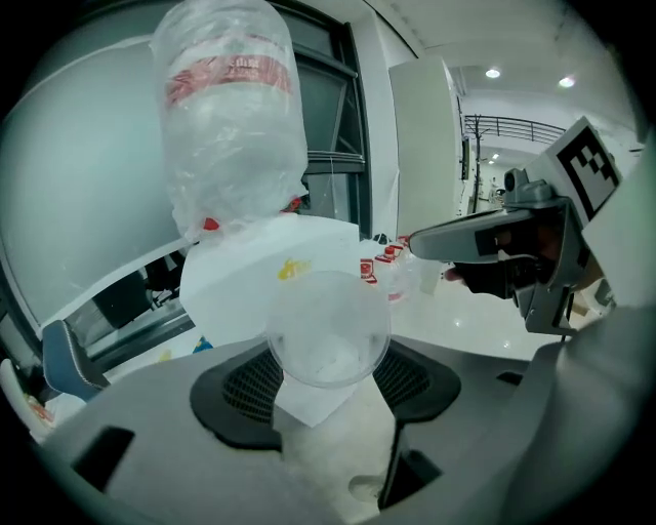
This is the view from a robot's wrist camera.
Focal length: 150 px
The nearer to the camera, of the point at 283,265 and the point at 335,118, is the point at 283,265.
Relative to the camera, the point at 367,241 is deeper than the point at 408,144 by 0.526 metres.
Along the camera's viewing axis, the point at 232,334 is 0.172 metres out.
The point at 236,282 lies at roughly 0.162 metres from the camera.
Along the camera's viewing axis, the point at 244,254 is 0.183 metres out.
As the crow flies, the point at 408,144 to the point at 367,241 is 0.865 metres.
